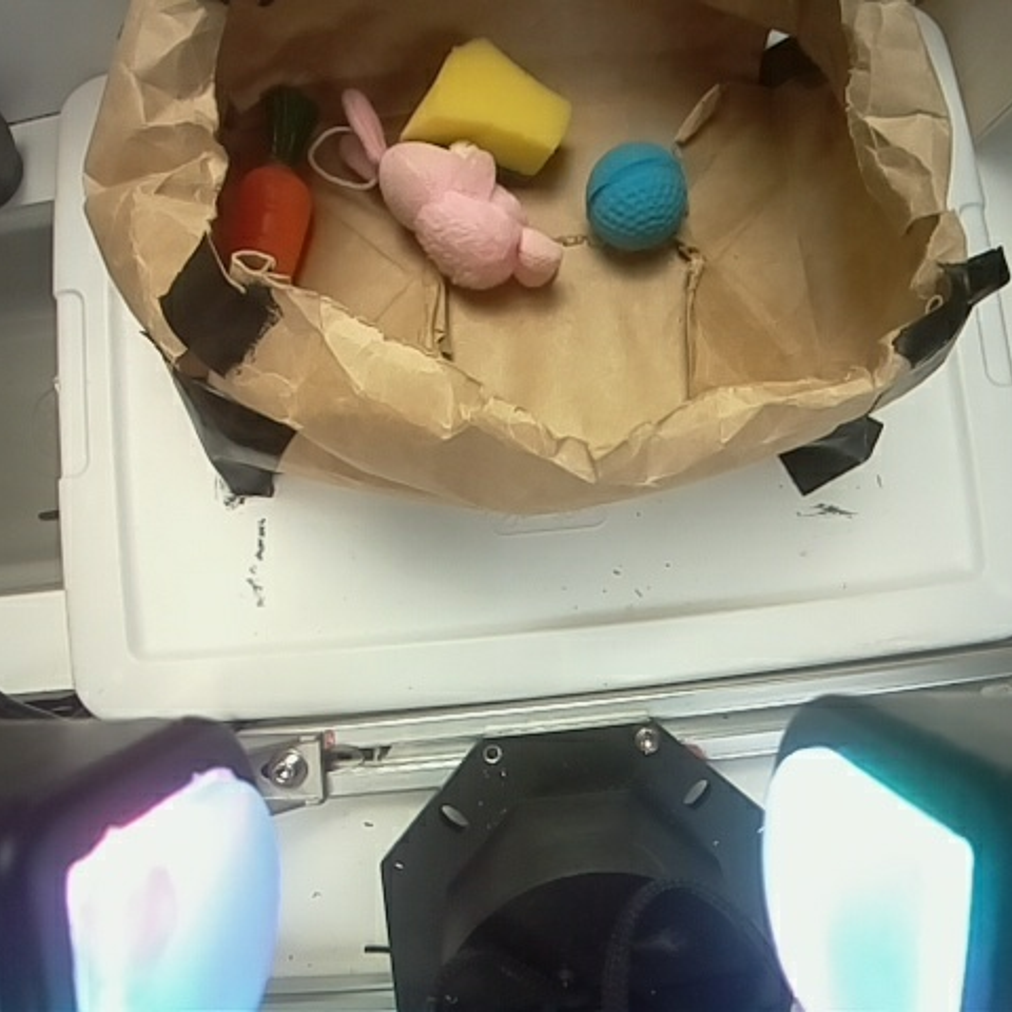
Q1. Depth reading at the blue ball?
A1. 258 mm

Q2. Is the blue ball's width under 16 mm? (yes/no)
A2. No

Q3. How far is the pink plush toy seen at [466, 218] from the white tray seen at [549, 601]?
A3. 151 mm

